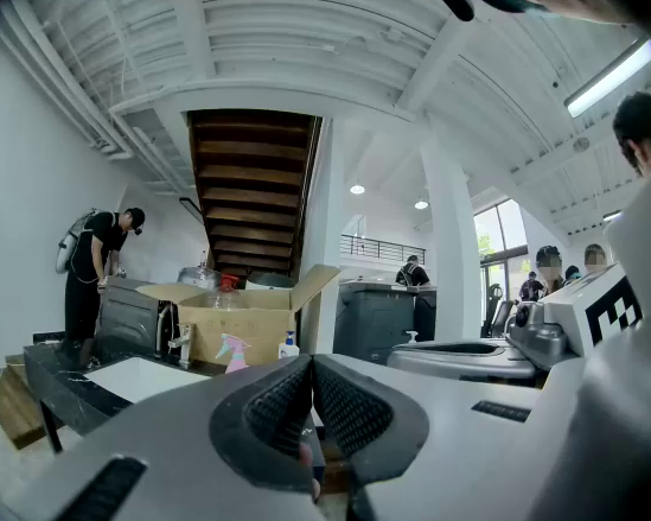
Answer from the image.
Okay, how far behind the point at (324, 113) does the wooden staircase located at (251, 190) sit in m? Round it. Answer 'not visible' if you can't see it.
Approx. 0.7 m.

